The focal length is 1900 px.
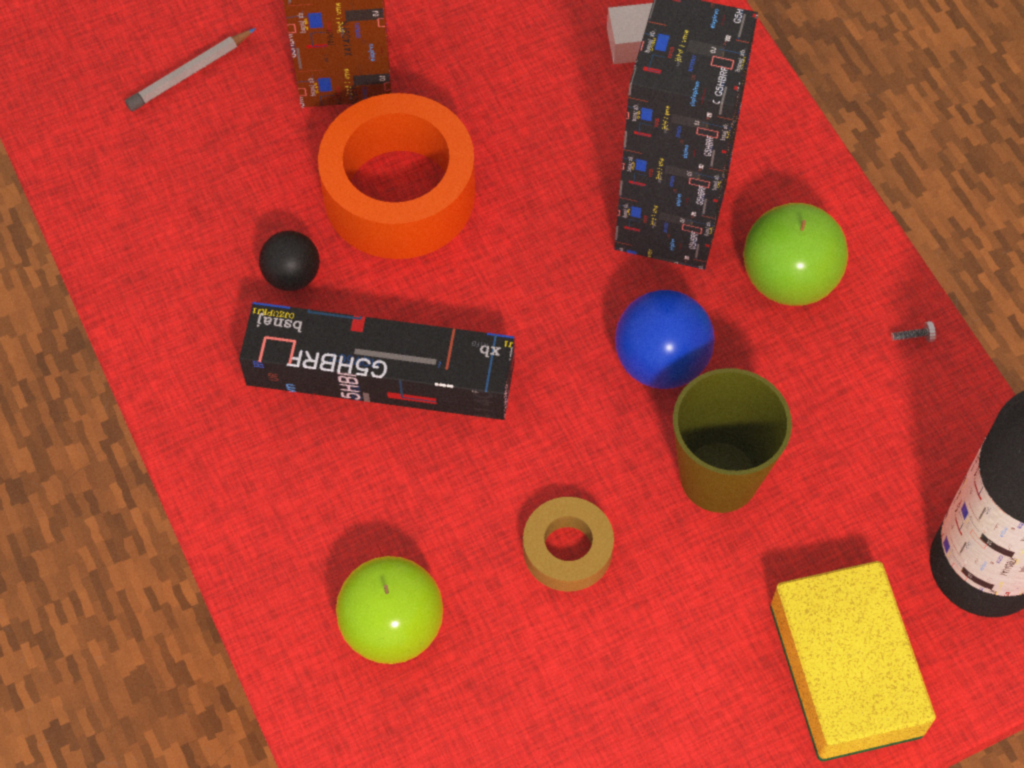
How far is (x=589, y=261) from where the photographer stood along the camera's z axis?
4.480ft

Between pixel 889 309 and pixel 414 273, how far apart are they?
1.113 ft

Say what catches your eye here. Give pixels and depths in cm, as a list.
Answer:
- ball (664,339): 126.4 cm

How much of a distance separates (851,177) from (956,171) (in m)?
0.88

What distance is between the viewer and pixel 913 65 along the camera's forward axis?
2299 mm

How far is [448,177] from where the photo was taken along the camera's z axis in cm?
134.1

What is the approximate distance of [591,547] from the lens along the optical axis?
1.25 meters

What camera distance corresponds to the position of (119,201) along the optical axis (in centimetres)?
138.9

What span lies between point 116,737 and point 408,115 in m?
0.84

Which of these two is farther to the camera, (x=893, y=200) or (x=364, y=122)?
(x=893, y=200)

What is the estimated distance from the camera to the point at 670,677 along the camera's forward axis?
1224 mm

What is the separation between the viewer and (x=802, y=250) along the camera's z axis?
50.97 inches

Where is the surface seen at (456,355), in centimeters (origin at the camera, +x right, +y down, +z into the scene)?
(-3.8, -1.9, 128.4)

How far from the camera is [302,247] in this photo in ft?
4.34

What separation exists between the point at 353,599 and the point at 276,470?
0.14m

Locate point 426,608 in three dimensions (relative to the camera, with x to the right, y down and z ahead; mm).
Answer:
(-54, 141, 1189)
